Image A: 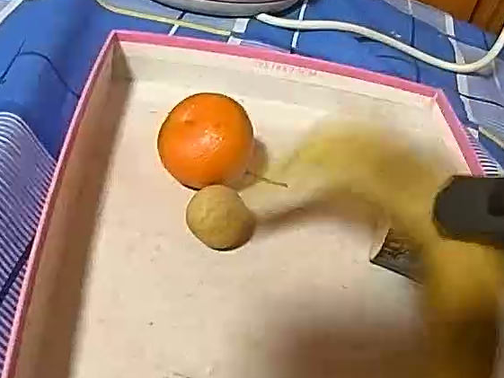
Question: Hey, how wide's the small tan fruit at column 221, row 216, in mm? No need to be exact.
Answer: 23

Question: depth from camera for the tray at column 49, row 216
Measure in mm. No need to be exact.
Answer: 180

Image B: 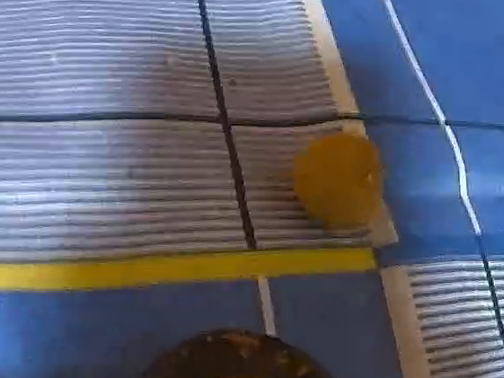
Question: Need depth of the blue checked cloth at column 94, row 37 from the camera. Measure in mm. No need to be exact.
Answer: 163

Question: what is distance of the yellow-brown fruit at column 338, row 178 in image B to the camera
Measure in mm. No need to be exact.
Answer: 144

